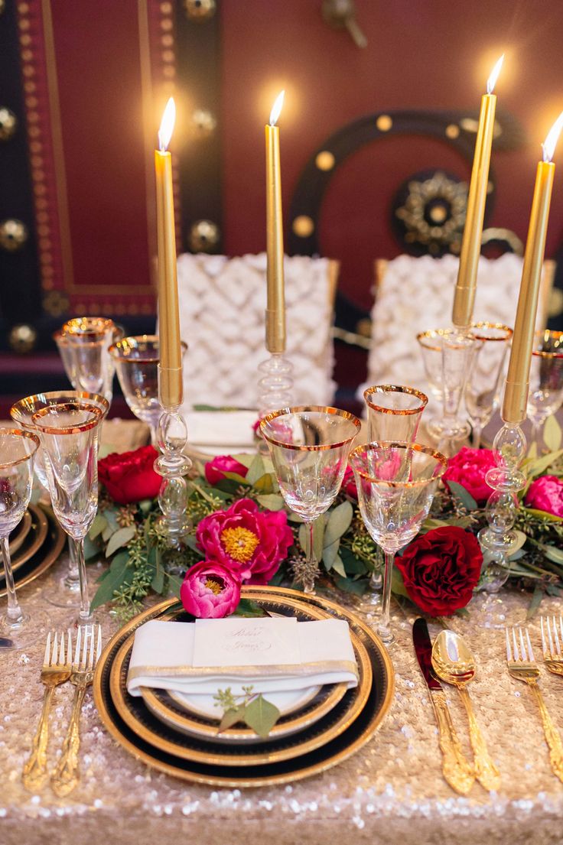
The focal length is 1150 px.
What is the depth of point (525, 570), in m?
1.34
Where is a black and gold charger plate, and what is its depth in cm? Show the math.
Position in the image: (261, 769)
Edges: (104, 721), (391, 693)
Size in pixels = sqrt((391 - 104)**2 + (721 - 693)**2) = 288 px
True size ~ 27.0 cm
Distance from the camera = focal length * true size / size in pixels = 1150 * 27.0 / 288 = 107.8 cm
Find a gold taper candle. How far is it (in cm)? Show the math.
Position in the image: (167, 267)
Edges: (167, 102), (170, 407)
Size in pixels = sqrt((170 - 167)**2 + (407 - 102)**2) = 305 px
True size ~ 32.3 cm
Distance from the camera = focal length * true size / size in pixels = 1150 * 32.3 / 305 = 121.8 cm
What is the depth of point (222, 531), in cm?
129.2
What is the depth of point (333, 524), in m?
1.34
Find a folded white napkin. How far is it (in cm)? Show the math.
Position in the image: (240, 654)
Edges: (130, 660), (353, 653)
Size in pixels = sqrt((353 - 130)**2 + (660 - 653)**2) = 223 px
True size ~ 22.2 cm
Distance from the camera = focal length * true size / size in pixels = 1150 * 22.2 / 223 = 114.5 cm
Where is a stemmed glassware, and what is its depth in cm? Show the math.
Position in the image: (72, 473)
Edges: (65, 402), (86, 620)
Size in pixels = sqrt((86 - 65)**2 + (620 - 402)**2) = 219 px
True size ~ 23.2 cm
Distance from the camera = focal length * true size / size in pixels = 1150 * 23.2 / 219 = 121.8 cm
